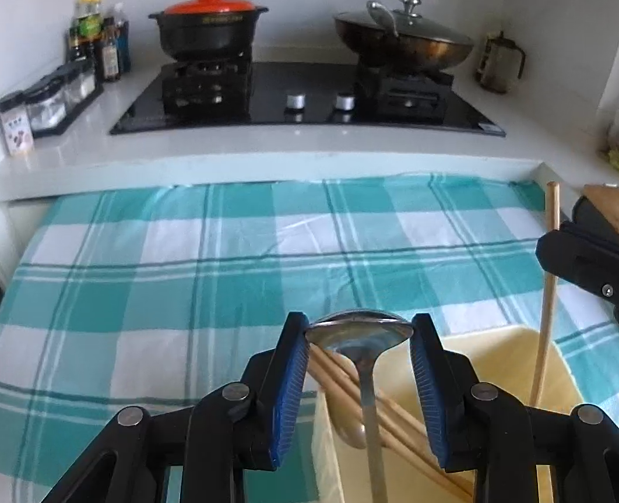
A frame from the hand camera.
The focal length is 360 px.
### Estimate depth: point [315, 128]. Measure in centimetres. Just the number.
56.1

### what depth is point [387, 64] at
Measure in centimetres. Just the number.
63.9

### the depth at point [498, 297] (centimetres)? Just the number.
38.4

